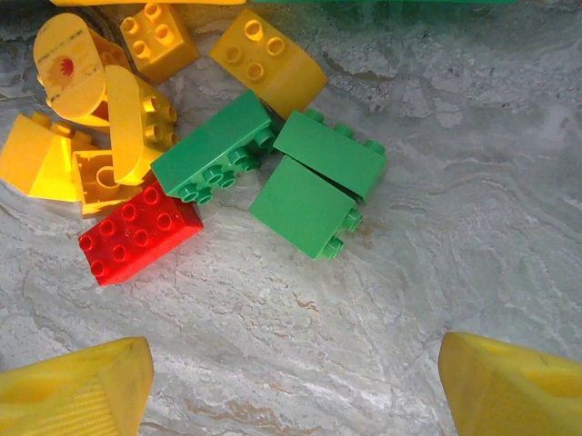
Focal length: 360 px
Would pulling the green lego at (302,206) toward the red lego at (146,227) mean dragging it to the right in the image? Answer in JSON. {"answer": "no"}
If a robot misplaced the green lego at (302,206) onto the red lego at (146,227)'s location, which direction in the image fixes it, left or right? Answer in JSON. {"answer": "right"}
